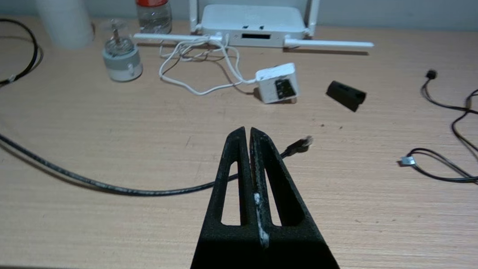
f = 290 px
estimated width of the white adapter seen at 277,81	5.7 cm
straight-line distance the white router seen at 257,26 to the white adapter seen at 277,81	18.9 cm
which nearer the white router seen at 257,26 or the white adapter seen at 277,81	the white adapter
